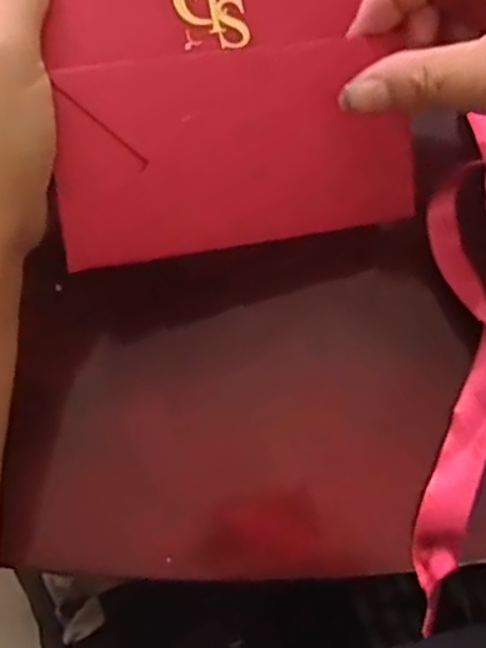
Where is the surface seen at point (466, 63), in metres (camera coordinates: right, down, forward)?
(0.075, -0.087, 0.265)

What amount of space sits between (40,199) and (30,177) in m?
0.011

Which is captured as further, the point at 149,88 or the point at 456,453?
the point at 456,453

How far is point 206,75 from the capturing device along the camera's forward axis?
0.291 m

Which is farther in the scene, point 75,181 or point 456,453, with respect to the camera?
point 456,453

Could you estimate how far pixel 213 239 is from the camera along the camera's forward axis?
29.5 centimetres

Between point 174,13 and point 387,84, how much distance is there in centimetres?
8.3

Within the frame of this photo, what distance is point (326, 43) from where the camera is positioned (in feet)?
0.975

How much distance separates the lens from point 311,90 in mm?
297

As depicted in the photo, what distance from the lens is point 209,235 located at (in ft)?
0.966

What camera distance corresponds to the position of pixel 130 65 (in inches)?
11.05

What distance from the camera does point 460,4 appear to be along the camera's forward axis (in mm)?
301

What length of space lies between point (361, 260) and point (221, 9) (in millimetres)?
131

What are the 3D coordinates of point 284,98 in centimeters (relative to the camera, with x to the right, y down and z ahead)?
(1.5, -8.5, 29.6)

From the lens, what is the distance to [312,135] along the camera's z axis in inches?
11.84

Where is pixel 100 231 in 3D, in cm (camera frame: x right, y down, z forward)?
(-5.2, -3.4, 28.0)

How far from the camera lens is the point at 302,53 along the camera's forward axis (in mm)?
297

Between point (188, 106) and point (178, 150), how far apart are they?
17 mm

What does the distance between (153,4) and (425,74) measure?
102mm
